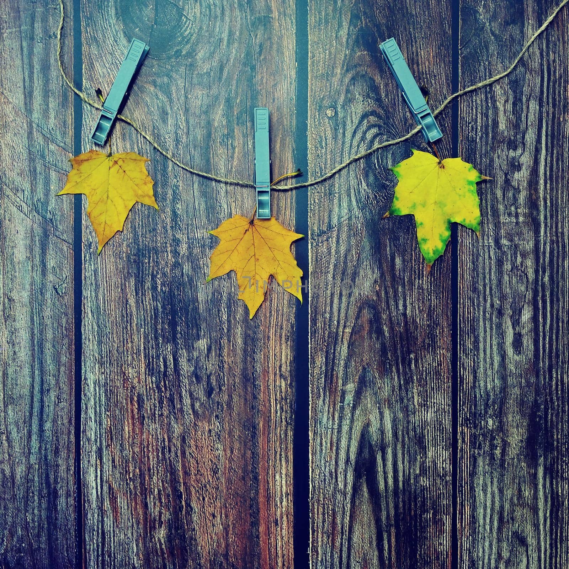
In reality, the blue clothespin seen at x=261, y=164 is 0.010 m wide.
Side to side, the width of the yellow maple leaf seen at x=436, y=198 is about 0.068 m.
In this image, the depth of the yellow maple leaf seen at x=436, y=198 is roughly 0.382 m.
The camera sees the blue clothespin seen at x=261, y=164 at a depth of 0.381 m.
